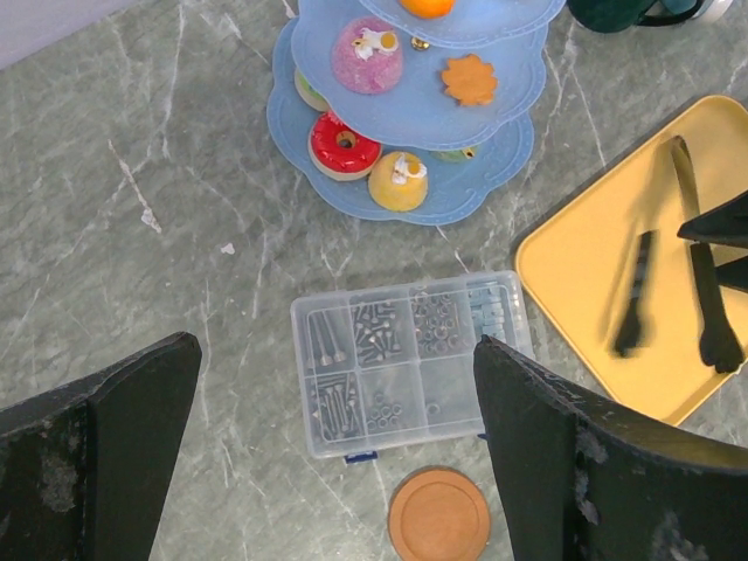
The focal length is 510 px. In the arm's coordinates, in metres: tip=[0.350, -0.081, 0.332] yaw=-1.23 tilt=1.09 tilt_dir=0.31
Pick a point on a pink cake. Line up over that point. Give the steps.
Pink cake: pixel (367, 63)
Spot straight below the gripper: (329, 369)
Gap right in the image ≈ 0.023 m
Gap up in the image ≈ 0.218 m
Image right, in the arm's axes = (cos(yaw), sin(yaw)) = (cos(-1.23), sin(-1.23)) = (0.334, -0.942)
Image up, in the arm's axes = (-sin(yaw), cos(yaw)) = (0.942, 0.334)
Move = gap right * image right + gap up * image up = 0.023 * (0.334, -0.942) + 0.218 * (0.942, 0.334) = (0.213, 0.051) m
New position = tip + move = (0.350, -0.081) + (0.213, 0.051) = (0.563, -0.030) m
Distance to move = sqrt(0.213^2 + 0.051^2) = 0.219 m
Already lined up (within 0.02 m)? 0.219 >= 0.02, so no
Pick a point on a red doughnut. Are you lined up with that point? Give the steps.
Red doughnut: pixel (343, 151)
Spot straight below the gripper: (329, 369)
Gap right in the image ≈ 0.008 m
Gap up in the image ≈ 0.197 m
Image right, in the arm's axes = (cos(yaw), sin(yaw)) = (cos(-1.23), sin(-1.23)) = (0.334, -0.942)
Image up, in the arm's axes = (-sin(yaw), cos(yaw)) = (0.942, 0.334)
Move = gap right * image right + gap up * image up = 0.008 * (0.334, -0.942) + 0.197 * (0.942, 0.334) = (0.188, 0.058) m
New position = tip + move = (0.350, -0.081) + (0.188, 0.058) = (0.538, -0.023) m
Distance to move = sqrt(0.188^2 + 0.058^2) = 0.197 m
Lined up (within 0.02 m)? 0.197 >= 0.02, so no
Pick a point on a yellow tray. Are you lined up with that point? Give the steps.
Yellow tray: pixel (576, 256)
Spot straight below the gripper: (329, 369)
Gap right in the image ≈ 0.239 m
Gap up in the image ≈ 0.112 m
Image right, in the arm's axes = (cos(yaw), sin(yaw)) = (cos(-1.23), sin(-1.23)) = (0.334, -0.942)
Image up, in the arm's axes = (-sin(yaw), cos(yaw)) = (0.942, 0.334)
Move = gap right * image right + gap up * image up = 0.239 * (0.334, -0.942) + 0.112 * (0.942, 0.334) = (0.185, -0.188) m
New position = tip + move = (0.350, -0.081) + (0.185, -0.188) = (0.535, -0.269) m
Distance to move = sqrt(0.185^2 + (-0.188)^2) = 0.264 m
Lined up (within 0.02 m)? 0.264 >= 0.02, so no
